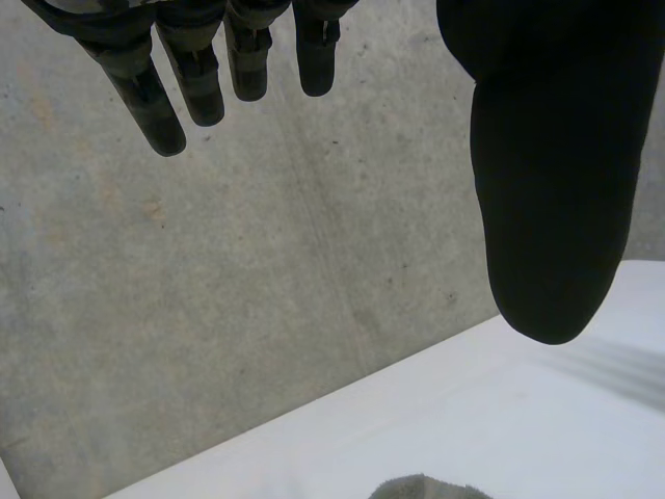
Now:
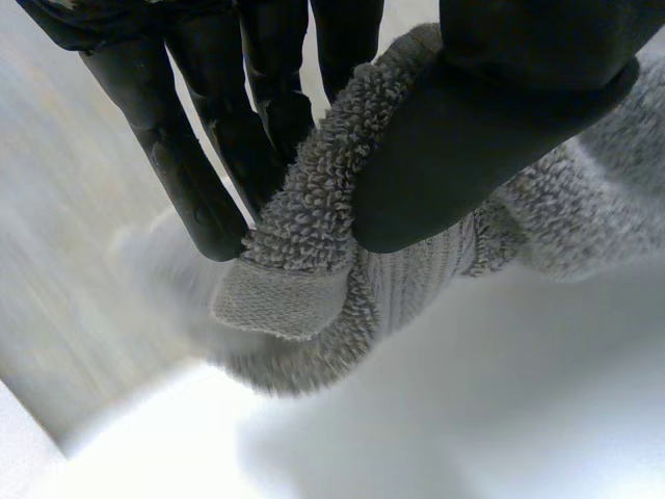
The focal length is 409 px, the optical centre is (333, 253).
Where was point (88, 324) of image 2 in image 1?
[89, 392]
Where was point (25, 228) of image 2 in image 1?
[53, 295]
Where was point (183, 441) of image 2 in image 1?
out of view
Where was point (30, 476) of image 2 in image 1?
out of view
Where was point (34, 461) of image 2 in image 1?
out of view
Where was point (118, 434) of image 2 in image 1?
out of view
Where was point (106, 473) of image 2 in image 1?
out of view
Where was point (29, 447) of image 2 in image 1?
out of view
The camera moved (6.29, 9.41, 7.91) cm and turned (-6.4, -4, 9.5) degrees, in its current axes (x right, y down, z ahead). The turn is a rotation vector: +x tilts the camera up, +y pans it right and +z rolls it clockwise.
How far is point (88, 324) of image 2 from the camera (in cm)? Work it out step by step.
Same point in image 1: (89, 392)
Lens distortion: small
Without the rotation = (89, 392) rotated by (6.4, 4, -9.5) degrees = (154, 372)
Shift in x = 154 - 88 = 66 px
Pixels from centre = 154 - 333 = -179 px
Depth = (focal length * move right - pixels from centre * move ahead) / shift = (409 * 6.29 - (-179) * 7.91) / 66 = (2572.61 - (-1415.89)) / 66 = 3988.5 / 66 = 60.4 cm
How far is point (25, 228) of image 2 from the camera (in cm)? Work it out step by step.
Same point in image 1: (53, 295)
Lens distortion: small
Without the rotation = (53, 295) rotated by (6.4, 4, -9.5) degrees = (102, 289)
Shift in x = 102 - 25 = 77 px
Pixels from centre = 102 - 333 = -231 px
Depth = (focal length * move right - pixels from centre * move ahead) / shift = (409 * 6.29 - (-231) * 7.91) / 77 = (2572.61 - (-1827.21)) / 77 = 4399.82 / 77 = 57.1 cm
